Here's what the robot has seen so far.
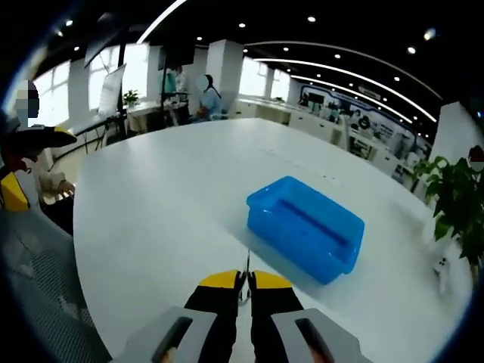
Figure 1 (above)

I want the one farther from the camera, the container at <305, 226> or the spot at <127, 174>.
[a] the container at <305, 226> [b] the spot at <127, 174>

[b] the spot at <127, 174>

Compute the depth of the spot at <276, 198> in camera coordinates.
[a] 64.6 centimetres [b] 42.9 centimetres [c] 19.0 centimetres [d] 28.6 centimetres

[d] 28.6 centimetres

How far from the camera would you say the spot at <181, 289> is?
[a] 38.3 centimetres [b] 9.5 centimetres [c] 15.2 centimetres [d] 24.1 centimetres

[c] 15.2 centimetres

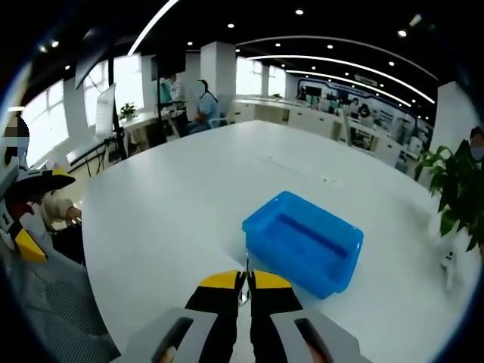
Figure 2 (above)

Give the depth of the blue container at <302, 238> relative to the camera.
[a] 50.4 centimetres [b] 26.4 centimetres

[b] 26.4 centimetres

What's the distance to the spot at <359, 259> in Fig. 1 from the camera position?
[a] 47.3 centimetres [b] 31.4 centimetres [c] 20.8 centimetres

[c] 20.8 centimetres

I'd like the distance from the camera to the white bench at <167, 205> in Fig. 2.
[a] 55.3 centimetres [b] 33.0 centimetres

[b] 33.0 centimetres

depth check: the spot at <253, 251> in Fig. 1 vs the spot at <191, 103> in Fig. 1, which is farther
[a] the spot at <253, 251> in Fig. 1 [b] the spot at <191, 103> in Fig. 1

[b] the spot at <191, 103> in Fig. 1

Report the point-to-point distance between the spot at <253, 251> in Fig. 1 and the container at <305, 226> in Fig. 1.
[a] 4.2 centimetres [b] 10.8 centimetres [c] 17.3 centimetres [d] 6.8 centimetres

[b] 10.8 centimetres

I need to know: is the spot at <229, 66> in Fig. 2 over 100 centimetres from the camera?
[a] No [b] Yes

[b] Yes

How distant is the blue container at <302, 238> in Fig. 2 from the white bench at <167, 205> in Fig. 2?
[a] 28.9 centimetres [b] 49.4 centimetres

[a] 28.9 centimetres

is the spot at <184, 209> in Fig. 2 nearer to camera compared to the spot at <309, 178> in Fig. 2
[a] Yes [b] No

[a] Yes

